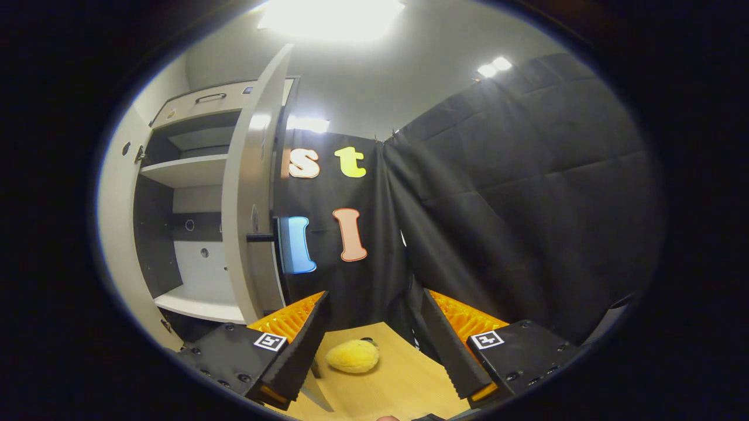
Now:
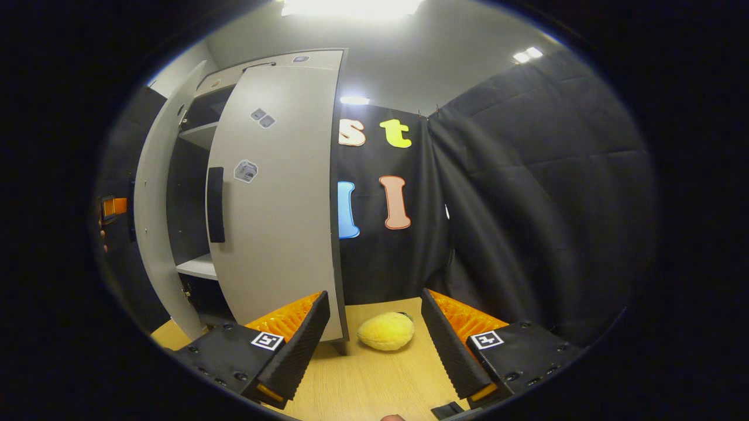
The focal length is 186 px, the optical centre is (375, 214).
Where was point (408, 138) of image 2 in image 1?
[363, 166]
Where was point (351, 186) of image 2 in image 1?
[305, 221]
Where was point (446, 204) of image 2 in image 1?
[402, 232]
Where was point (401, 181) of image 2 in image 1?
[356, 213]
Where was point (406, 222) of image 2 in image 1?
[362, 253]
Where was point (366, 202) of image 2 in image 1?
[320, 236]
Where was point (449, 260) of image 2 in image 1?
[409, 284]
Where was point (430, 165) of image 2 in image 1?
[385, 193]
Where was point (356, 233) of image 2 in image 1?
[312, 267]
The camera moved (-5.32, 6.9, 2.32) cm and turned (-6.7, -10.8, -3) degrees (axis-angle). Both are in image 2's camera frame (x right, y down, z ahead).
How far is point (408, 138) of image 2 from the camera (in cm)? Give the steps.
Same point in image 1: (363, 166)
Lens distortion: too large to triangulate
Estimated depth ≈ 105.4 cm
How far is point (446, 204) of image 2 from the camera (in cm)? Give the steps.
Same point in image 1: (402, 232)
Lens distortion: small
Without the rotation = (402, 232) rotated by (6.7, 10.8, 3) degrees = (439, 213)
Shift in y = 213 − 204 = 9 px, too small to triangulate
Estimated depth ≈ 99.2 cm
